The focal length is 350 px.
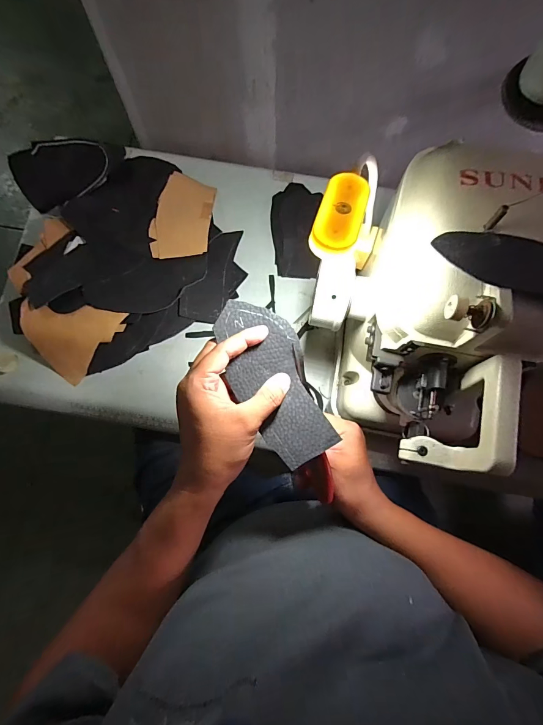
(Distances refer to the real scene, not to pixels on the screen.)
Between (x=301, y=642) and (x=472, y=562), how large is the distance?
0.225 metres

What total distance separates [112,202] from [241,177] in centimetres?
23.6

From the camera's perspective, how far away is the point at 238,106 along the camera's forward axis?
3.828 feet

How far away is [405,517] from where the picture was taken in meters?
0.371

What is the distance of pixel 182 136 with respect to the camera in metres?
1.315

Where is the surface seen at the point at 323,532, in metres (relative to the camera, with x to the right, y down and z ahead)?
(0.057, 0.185, 0.361)

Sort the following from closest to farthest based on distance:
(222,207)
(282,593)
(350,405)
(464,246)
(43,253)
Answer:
(282,593) → (464,246) → (350,405) → (43,253) → (222,207)

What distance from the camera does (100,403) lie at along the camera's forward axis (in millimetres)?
570

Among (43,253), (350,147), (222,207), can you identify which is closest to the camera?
(43,253)

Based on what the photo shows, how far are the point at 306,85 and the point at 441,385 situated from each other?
1207 mm

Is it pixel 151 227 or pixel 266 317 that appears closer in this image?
pixel 266 317

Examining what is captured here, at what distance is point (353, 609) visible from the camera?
0.277 meters

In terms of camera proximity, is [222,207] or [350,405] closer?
[350,405]

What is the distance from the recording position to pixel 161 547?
0.292m

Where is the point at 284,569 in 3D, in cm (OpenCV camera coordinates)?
(1.2, 19.2, 30.5)

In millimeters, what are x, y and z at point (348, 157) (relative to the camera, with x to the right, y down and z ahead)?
(274, -718, 1300)

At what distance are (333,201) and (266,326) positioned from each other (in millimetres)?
131

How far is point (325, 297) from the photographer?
39.2 centimetres

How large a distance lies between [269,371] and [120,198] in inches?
19.26

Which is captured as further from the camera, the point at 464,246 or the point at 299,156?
the point at 299,156

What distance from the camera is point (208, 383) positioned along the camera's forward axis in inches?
12.42

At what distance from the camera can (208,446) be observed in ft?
0.970

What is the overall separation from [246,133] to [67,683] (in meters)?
1.401
